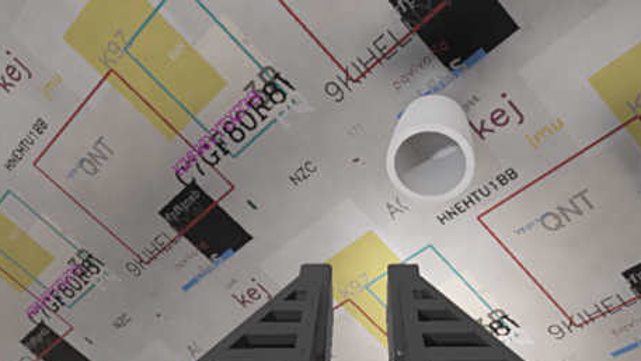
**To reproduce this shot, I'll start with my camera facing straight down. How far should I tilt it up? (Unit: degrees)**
32

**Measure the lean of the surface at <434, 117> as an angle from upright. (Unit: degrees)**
0

